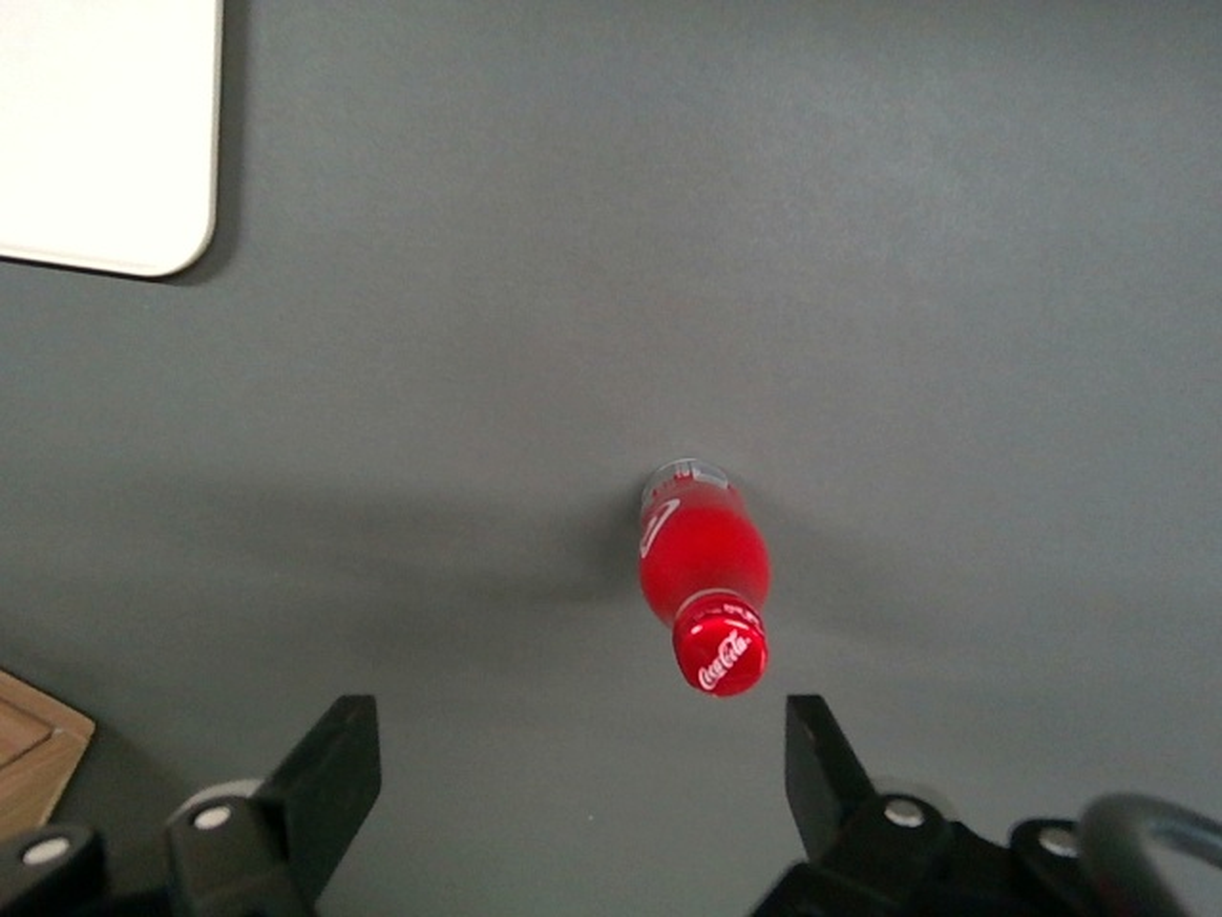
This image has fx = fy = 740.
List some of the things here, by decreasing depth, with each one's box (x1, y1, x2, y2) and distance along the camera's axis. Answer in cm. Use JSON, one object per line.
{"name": "brown wooden box", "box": [0, 672, 95, 841], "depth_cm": 40.1}
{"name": "white rectangular board", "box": [0, 0, 223, 277], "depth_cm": 36.7}
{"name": "red coca-cola bottle", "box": [640, 458, 769, 697], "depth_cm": 25.6}

